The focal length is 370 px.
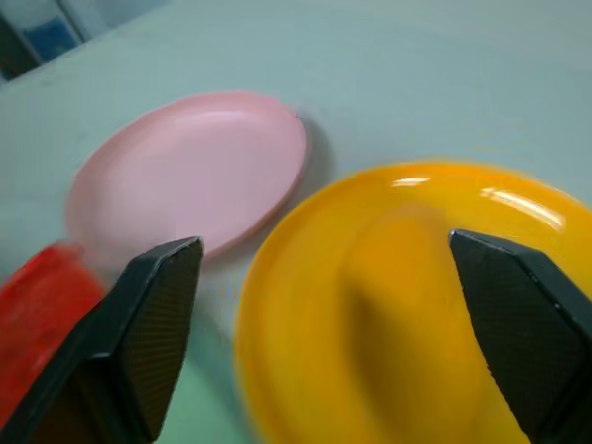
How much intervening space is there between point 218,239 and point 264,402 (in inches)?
4.25

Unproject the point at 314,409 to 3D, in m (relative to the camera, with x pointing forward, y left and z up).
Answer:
(0.164, -0.008, -0.084)

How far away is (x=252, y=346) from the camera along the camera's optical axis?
0.18 m

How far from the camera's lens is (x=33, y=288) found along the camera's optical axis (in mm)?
163

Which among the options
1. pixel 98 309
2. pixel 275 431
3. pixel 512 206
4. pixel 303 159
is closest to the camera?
pixel 98 309

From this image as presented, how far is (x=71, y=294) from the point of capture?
16.9cm

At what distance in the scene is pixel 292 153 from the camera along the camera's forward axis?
0.896ft

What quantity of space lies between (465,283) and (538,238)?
0.441ft

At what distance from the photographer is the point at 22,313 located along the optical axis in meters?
0.16

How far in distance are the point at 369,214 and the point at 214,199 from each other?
11.5cm

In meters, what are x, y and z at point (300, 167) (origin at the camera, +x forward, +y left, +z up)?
(0.254, -0.003, 0.038)

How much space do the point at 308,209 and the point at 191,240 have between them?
144 mm

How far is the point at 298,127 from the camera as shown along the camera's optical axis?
283 millimetres

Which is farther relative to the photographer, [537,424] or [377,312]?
[377,312]

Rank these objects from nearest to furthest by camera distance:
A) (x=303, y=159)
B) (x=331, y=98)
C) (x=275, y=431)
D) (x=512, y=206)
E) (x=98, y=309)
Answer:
(x=98, y=309)
(x=275, y=431)
(x=512, y=206)
(x=303, y=159)
(x=331, y=98)

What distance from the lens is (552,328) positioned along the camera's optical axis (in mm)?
65

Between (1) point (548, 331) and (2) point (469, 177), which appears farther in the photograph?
(2) point (469, 177)

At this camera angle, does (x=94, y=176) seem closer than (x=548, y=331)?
No

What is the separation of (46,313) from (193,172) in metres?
0.16

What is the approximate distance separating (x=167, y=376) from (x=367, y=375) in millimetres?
121

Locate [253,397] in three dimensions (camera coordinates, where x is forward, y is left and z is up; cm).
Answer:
(16.6, 1.9, -7.9)

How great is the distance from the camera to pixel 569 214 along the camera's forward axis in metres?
0.19

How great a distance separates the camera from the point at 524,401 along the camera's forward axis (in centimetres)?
7.2
